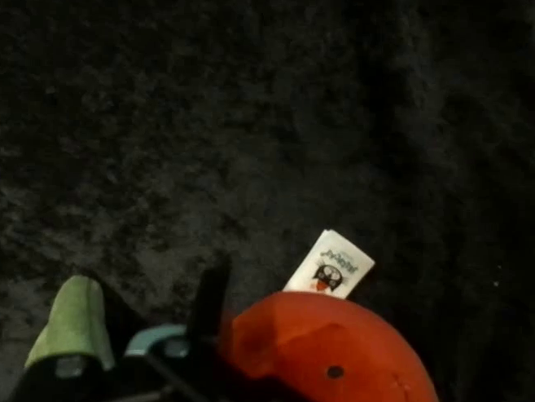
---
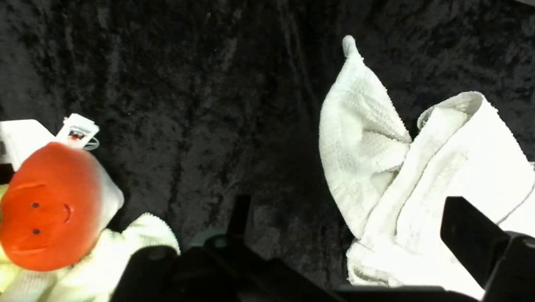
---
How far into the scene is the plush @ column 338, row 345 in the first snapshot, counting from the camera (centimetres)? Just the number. 14.4
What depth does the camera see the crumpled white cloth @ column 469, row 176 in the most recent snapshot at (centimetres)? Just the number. 26.5
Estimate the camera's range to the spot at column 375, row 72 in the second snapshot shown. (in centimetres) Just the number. 29.6
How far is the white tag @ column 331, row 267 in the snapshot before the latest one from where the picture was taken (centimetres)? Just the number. 19.3
